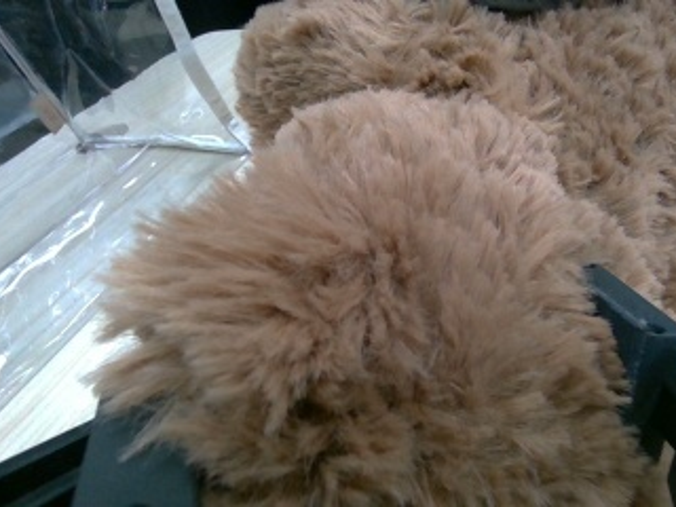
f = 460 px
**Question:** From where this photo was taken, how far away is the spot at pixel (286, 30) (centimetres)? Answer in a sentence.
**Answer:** The distance from the camera to the spot at pixel (286, 30) is 13.3 cm.

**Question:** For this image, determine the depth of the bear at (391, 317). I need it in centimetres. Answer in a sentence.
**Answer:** Along the camera's viewing axis, the bear at (391, 317) is 6.6 cm out.

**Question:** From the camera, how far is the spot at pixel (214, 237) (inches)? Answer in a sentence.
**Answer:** From where the picture was taken, the spot at pixel (214, 237) is about 2.8 in away.

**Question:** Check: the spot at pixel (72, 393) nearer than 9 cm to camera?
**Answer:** No.

